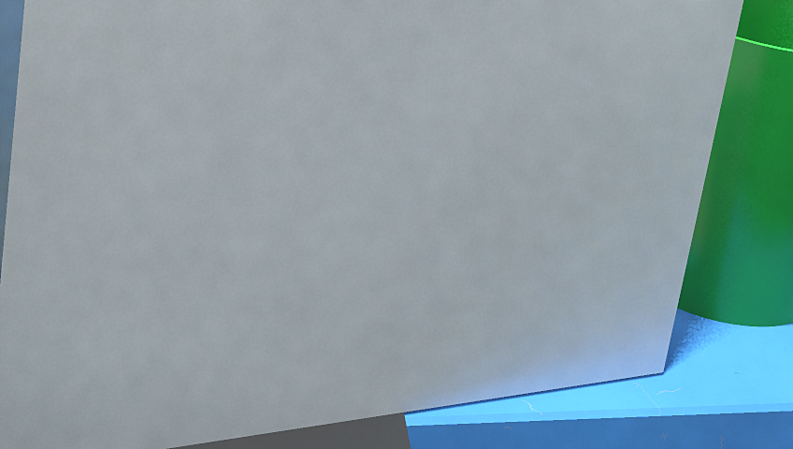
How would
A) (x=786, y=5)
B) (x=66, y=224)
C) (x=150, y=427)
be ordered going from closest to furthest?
(x=66, y=224), (x=150, y=427), (x=786, y=5)

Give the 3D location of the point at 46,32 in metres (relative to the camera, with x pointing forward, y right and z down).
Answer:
(0.509, -0.088, -0.049)

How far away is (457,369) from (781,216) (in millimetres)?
153

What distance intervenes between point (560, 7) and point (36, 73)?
0.17 meters

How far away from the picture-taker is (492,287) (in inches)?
24.68

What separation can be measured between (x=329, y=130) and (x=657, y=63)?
11.9cm

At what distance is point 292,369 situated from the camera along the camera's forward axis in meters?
0.59

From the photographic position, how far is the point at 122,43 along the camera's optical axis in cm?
52.3

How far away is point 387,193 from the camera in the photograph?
23.22 inches

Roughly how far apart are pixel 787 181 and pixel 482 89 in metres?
0.16

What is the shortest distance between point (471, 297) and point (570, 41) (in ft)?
0.28

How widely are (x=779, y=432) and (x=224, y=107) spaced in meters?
0.24

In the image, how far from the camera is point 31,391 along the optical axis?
54.8 cm

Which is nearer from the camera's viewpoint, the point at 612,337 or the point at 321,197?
the point at 321,197

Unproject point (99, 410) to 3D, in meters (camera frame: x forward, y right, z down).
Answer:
(0.563, -0.083, 0.052)

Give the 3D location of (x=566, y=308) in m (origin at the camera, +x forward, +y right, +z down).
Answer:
(0.648, 0.055, 0.027)

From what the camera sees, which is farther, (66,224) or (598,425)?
(598,425)

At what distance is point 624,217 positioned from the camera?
64.7 cm

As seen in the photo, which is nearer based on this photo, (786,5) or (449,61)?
(449,61)

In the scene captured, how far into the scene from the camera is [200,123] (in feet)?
1.79

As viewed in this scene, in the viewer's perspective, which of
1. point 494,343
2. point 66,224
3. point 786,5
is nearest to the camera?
point 66,224

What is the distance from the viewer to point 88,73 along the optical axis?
52.0 cm

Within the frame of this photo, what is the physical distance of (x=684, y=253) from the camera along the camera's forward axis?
2.193ft
